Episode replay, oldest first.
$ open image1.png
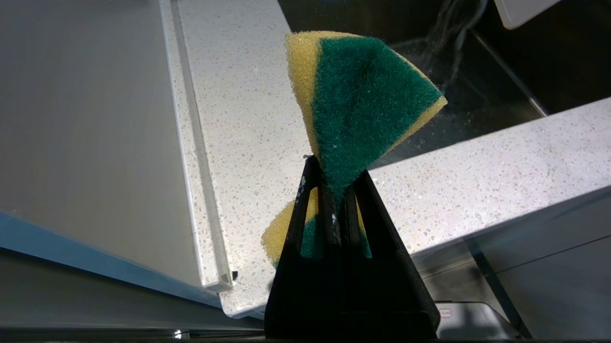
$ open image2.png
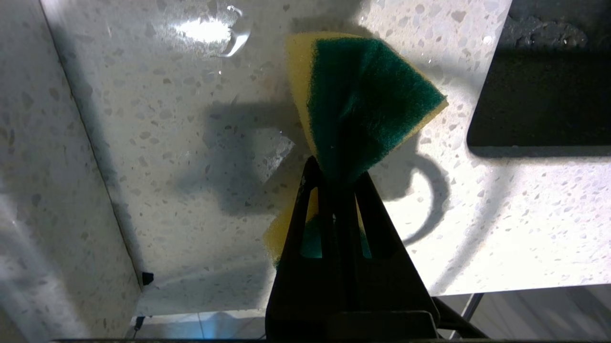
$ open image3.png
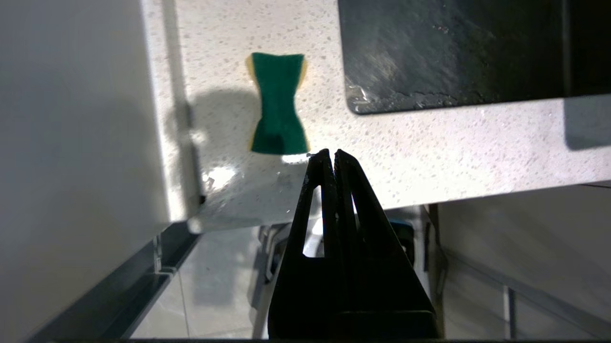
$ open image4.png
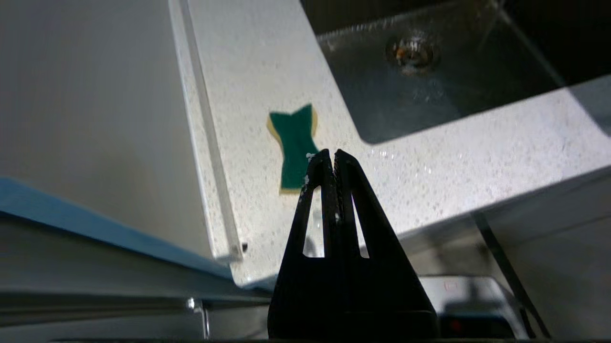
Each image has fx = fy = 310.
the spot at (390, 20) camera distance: 71 cm
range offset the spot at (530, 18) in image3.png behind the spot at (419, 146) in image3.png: 25 cm
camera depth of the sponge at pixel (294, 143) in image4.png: 35 cm
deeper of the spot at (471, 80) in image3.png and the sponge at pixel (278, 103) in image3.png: The spot at (471, 80) in image3.png
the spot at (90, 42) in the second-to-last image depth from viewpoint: 17 cm
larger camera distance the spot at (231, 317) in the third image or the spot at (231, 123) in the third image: The spot at (231, 317) in the third image
